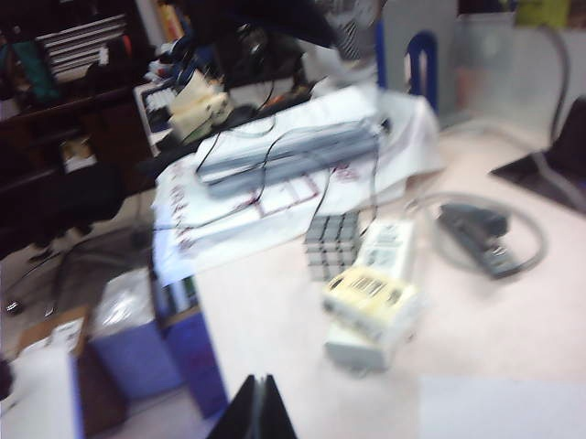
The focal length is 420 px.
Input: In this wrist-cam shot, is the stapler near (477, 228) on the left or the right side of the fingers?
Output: Right
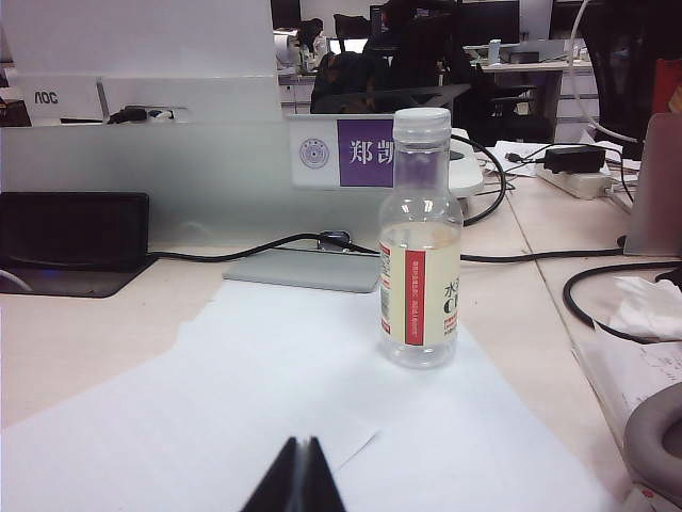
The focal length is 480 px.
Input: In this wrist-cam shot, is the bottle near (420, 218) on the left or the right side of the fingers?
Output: Right
